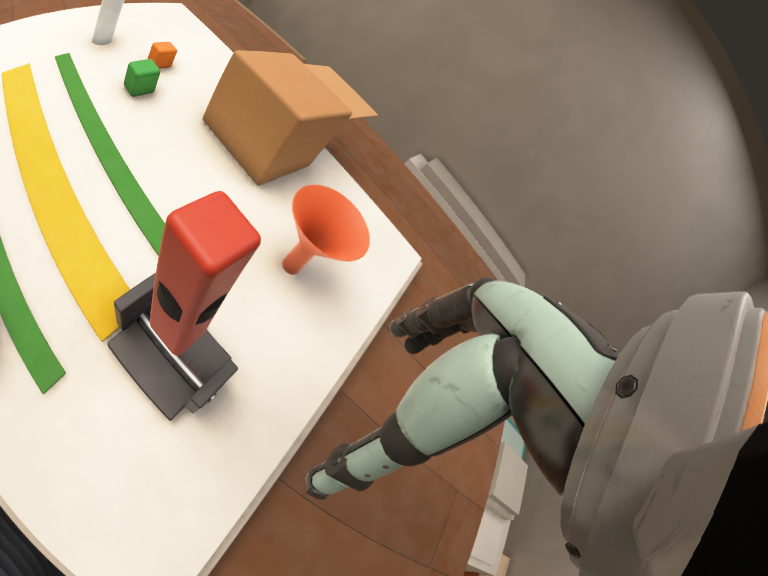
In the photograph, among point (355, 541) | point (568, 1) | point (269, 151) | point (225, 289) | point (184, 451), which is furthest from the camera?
point (568, 1)

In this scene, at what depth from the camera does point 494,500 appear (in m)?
1.15

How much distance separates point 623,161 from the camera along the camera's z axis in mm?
1235

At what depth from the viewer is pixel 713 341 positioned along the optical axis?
0.03 metres

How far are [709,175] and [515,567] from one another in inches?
95.94

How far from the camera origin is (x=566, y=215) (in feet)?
5.05

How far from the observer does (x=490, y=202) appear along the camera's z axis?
1.70 m

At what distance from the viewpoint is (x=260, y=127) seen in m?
0.35

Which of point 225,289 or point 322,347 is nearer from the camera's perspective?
point 225,289

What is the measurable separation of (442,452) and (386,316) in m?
0.39

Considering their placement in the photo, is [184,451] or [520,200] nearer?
[184,451]

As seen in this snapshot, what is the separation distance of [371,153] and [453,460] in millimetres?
690

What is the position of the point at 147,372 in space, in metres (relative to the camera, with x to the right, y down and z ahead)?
(-0.207, 0.074, 0.212)

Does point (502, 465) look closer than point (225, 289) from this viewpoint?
No

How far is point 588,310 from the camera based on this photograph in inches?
69.13

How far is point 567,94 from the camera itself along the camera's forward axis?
1.20 m

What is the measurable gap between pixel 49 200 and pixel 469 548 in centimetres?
74.6

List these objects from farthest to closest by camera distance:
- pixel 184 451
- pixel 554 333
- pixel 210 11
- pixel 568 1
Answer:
pixel 568 1 → pixel 210 11 → pixel 184 451 → pixel 554 333

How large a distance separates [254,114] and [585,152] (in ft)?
5.42

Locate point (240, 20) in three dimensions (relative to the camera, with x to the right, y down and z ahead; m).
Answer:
(-0.439, -0.818, 0.637)

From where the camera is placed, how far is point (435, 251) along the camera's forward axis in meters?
0.71

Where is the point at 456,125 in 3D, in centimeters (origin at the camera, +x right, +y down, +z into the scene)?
(40.1, -89.8, 154.0)

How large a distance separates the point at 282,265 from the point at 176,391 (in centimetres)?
20.2
